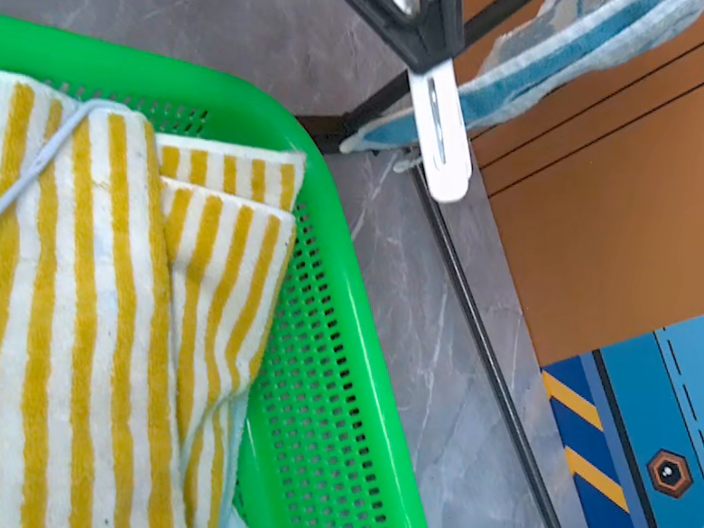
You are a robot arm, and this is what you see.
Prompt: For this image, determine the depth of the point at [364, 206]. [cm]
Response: Approximately 56.6 centimeters.

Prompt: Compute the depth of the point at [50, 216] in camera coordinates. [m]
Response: 0.301 meters from the camera.

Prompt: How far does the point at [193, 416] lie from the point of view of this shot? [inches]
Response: 12.6 inches from the camera.

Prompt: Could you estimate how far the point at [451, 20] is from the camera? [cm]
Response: It's roughly 17.8 centimeters from the lens.

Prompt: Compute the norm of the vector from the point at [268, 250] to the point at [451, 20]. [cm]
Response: Best guess: 19.7 centimeters.

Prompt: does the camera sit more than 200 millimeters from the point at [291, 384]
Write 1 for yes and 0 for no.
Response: 1

